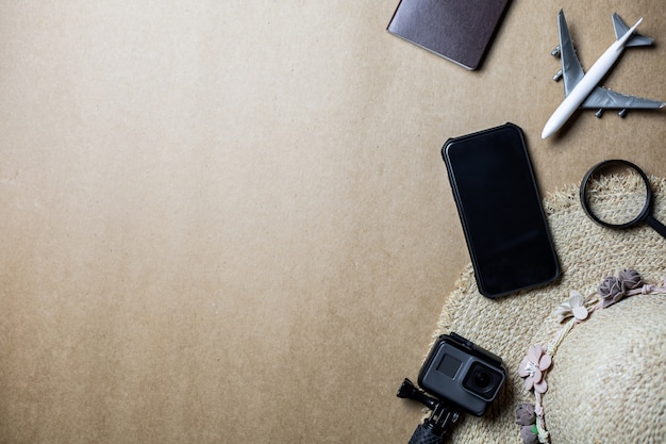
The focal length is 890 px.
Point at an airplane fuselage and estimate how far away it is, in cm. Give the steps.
Position in the image: (586, 84)
Edge pixels: (542, 137), (640, 19)
Span in the image = √((640 − 542)² + (137 − 19)²) = 153 px
Real span ≈ 13.9 cm
Depth = focal length × real span / span in the image = 890 × 13.9 / 153 = 80.9 cm
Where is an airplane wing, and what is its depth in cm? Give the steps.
Position in the image: (568, 58)
Edge pixels: (561, 11), (572, 89)
Span in the image = √((572 − 561)² + (89 − 11)²) = 79 px
Real span ≈ 7.2 cm
Depth = focal length × real span / span in the image = 890 × 7.2 / 79 = 81.1 cm
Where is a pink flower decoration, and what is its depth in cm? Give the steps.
Position in the image: (535, 368)
Edge pixels: (534, 390), (536, 345)
Span in the image = √((536 − 534)² + (390 − 345)²) = 45 px
Real span ≈ 3.9 cm
Depth = focal length × real span / span in the image = 890 × 3.9 / 45 = 77.1 cm
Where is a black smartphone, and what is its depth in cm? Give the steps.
Position in the image: (501, 211)
Edge pixels: (478, 132), (522, 288)
Span in the image = √((522 − 478)² + (288 − 132)²) = 162 px
Real span ≈ 14.7 cm
Depth = focal length × real span / span in the image = 890 × 14.7 / 162 = 80.8 cm
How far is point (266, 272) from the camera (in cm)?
85.1
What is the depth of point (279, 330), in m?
0.849
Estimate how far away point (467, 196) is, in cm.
81.6
